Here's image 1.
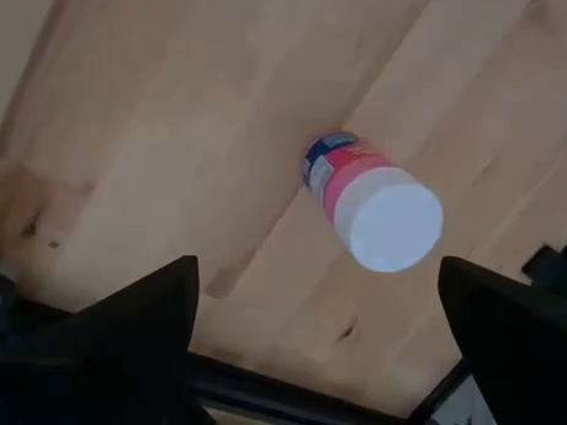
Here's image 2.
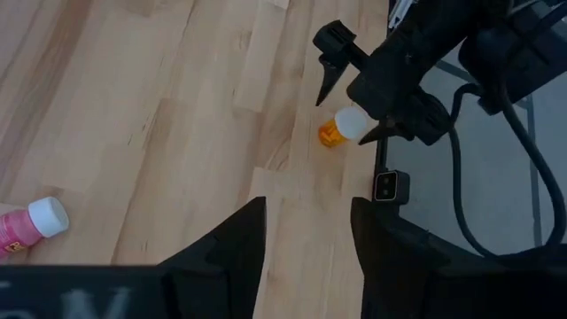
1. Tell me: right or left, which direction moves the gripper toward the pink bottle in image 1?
right
